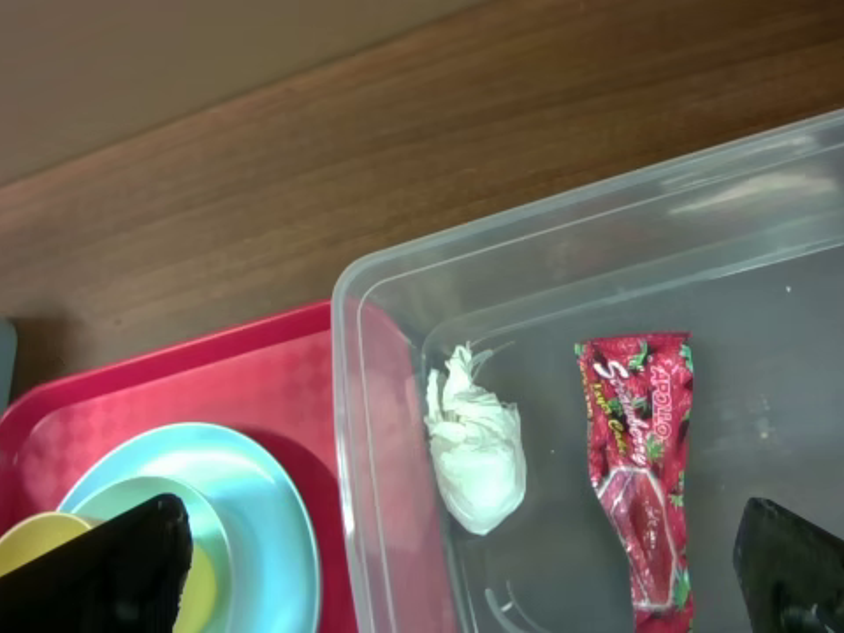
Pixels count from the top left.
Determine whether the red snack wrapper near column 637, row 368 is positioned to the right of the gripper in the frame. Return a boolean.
true
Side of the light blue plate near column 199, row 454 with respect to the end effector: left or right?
left
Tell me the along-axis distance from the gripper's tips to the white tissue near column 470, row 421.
15.7 cm
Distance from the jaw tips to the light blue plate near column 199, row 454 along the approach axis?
19.8 cm
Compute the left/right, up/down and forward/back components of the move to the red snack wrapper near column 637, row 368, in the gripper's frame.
8.5 cm right, then 6.9 cm down, then 17.2 cm forward
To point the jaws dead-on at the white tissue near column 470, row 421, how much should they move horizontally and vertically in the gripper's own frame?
0.3 cm right, then 9.0 cm down
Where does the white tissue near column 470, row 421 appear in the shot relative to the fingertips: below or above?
above
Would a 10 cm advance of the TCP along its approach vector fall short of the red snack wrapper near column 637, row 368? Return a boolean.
true
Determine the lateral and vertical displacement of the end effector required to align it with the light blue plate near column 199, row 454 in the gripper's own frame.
15.6 cm left, then 14.3 cm down
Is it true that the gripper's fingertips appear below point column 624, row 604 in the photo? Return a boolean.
false
